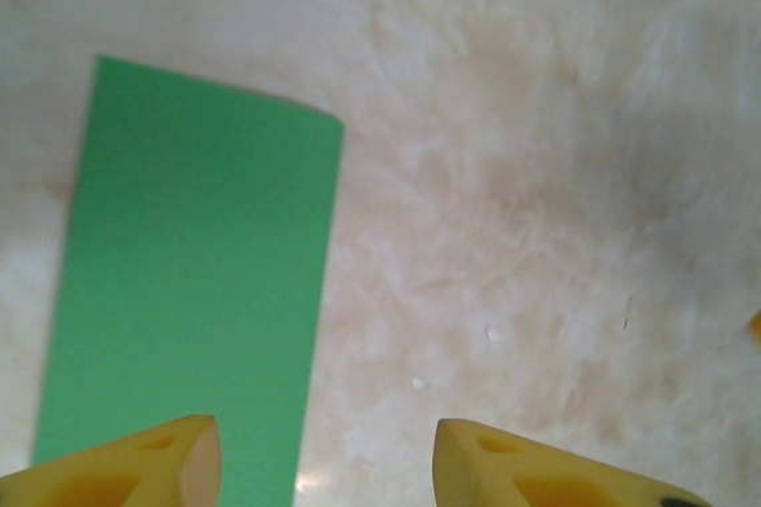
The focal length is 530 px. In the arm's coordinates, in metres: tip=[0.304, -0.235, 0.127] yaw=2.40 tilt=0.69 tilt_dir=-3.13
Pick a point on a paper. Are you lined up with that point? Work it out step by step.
Paper: at (191, 287)
Going straight down, the gripper lands at: (164, 343)
Gap right in the picture ~ 0.010 m
Gap up in the picture ~ 0.020 m
Picture right, in the arm's axes = (cos(yaw), sin(yaw)) = (cos(2.40), sin(2.40)) = (-0.737, 0.675)
Picture up, in the arm's axes = (-sin(yaw), cos(yaw)) = (-0.675, -0.737)
Move = gap right * picture right + gap up * picture up = 0.010 * (-0.737, 0.675) + 0.020 * (-0.675, -0.737) = (-0.021, -0.008) m
Goal = tip + move = (0.304, -0.235) + (-0.021, -0.008) = (0.283, -0.243) m
Length of the move = sqrt((-0.021)**2 + (-0.008)**2) = 0.022 m
Lined up (within 0.02 m)? 0.022 >= 0.02, so no
